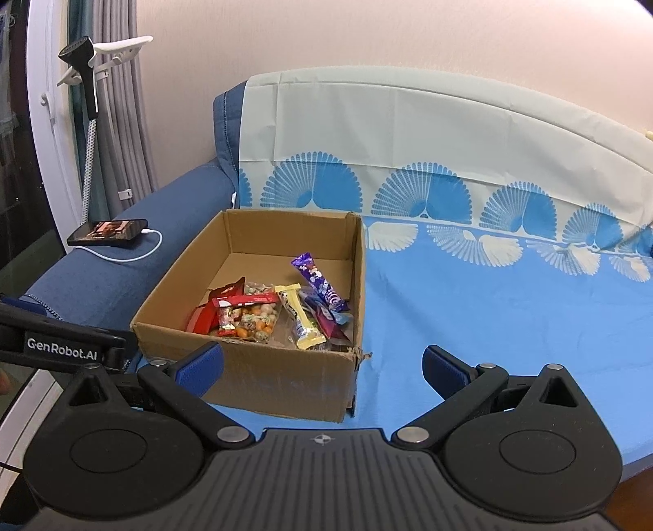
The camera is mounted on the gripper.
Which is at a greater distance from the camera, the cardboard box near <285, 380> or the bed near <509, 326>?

the bed

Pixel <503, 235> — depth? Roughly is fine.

74 centimetres

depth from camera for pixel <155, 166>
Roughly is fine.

105 centimetres

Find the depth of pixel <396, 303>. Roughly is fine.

55 centimetres

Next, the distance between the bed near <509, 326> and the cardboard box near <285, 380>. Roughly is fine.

42 centimetres

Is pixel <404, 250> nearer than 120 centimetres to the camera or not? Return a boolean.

true

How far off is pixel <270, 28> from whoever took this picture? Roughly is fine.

72 centimetres

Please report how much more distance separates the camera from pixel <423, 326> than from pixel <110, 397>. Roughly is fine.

44 centimetres

